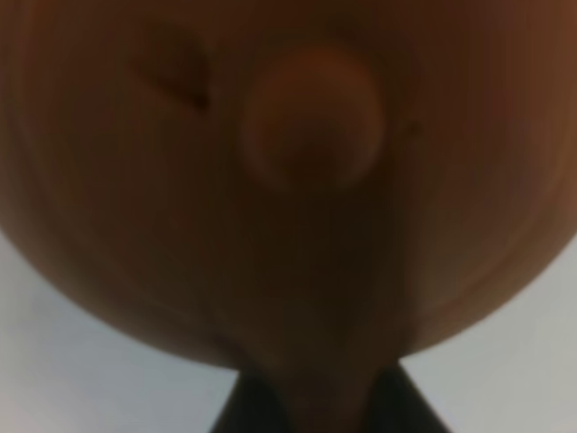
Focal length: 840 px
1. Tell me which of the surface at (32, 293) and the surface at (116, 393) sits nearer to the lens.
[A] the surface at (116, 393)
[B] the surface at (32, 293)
[B] the surface at (32, 293)
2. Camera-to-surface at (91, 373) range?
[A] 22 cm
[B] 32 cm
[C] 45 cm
[A] 22 cm
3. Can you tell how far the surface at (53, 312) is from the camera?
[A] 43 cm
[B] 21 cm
[B] 21 cm
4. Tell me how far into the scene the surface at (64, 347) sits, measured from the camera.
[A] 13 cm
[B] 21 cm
[B] 21 cm
